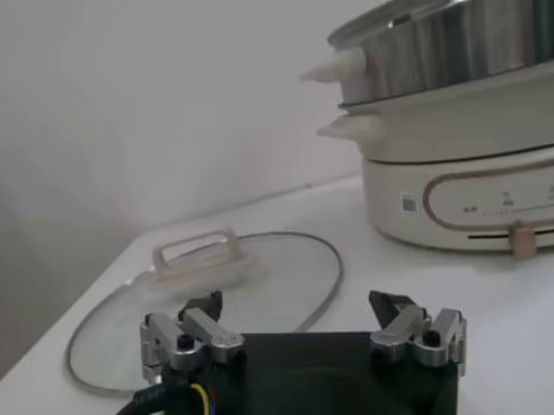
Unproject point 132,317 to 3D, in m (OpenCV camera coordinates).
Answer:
(-0.154, 0.117, 0.392)

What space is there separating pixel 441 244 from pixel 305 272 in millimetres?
136

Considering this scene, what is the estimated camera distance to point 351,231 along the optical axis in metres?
0.458

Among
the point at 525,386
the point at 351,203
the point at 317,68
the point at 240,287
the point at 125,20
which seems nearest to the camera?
the point at 525,386

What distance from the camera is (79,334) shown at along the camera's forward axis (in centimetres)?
38.8

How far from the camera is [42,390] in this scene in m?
0.306

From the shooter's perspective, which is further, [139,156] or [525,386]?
[139,156]

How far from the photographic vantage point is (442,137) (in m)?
0.301

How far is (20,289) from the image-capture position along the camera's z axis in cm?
78.2

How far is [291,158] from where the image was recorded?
71.7 centimetres

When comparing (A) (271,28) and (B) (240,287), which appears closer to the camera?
(B) (240,287)

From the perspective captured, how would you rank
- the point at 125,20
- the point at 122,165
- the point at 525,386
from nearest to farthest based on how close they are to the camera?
the point at 525,386 → the point at 125,20 → the point at 122,165

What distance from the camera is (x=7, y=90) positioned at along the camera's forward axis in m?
0.673

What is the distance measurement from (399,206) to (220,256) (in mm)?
196

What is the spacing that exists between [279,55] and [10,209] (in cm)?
60.5

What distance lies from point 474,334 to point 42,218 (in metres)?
0.783

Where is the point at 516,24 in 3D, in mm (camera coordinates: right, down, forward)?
(162, -124, 249)

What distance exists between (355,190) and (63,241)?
59.1 cm

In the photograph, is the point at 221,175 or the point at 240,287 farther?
the point at 221,175

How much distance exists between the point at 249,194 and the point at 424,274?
1.501 ft

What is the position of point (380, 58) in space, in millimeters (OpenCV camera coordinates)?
(88, -126, 313)

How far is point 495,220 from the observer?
297 mm

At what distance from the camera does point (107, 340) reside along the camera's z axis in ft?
1.183
